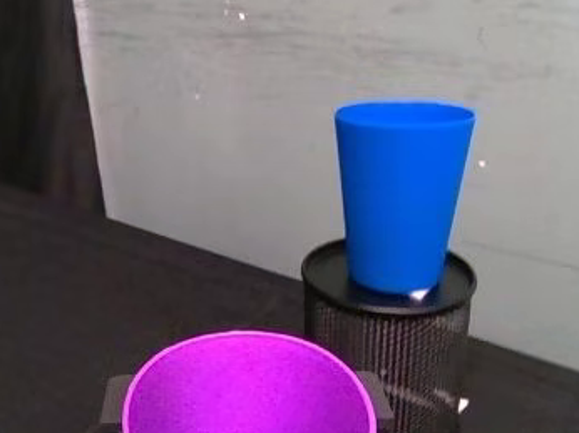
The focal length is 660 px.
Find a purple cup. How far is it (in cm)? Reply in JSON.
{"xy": [250, 428], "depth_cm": 16.7}
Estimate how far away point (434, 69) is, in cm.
68.8
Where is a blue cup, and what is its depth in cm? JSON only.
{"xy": [402, 149], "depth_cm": 27.9}
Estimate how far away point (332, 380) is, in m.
0.15
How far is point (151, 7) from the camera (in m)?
0.96
